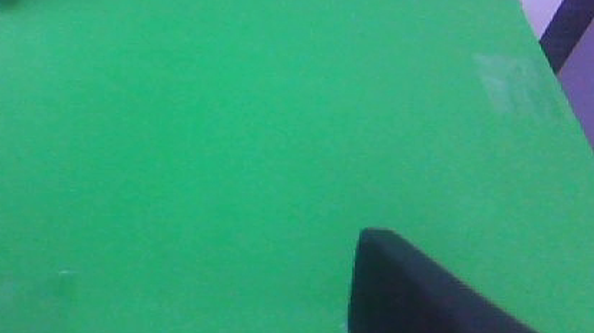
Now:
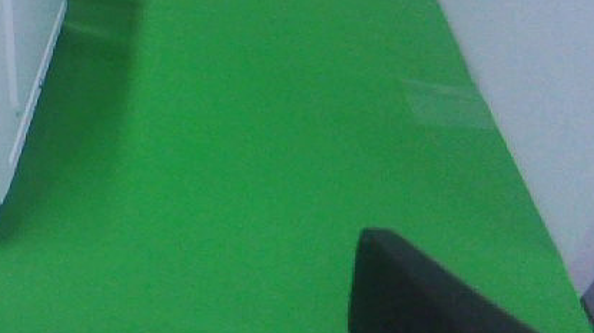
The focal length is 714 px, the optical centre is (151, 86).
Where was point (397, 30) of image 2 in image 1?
out of view
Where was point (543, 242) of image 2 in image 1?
out of view
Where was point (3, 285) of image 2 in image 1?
[12, 37]
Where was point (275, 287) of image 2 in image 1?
[257, 33]
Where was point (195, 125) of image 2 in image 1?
out of view
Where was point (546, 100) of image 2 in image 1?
out of view
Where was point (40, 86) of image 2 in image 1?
out of view
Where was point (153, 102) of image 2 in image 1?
out of view
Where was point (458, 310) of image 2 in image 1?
on the gripper
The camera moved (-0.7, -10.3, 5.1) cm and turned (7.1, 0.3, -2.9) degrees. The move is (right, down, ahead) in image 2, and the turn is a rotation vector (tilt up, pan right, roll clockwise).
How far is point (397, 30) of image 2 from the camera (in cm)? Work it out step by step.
In image 1: out of view, so can't triangulate
Depth ≈ 71.7 cm
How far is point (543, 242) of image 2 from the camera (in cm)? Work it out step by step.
In image 1: out of view, so can't triangulate
Depth ≈ 52.6 cm
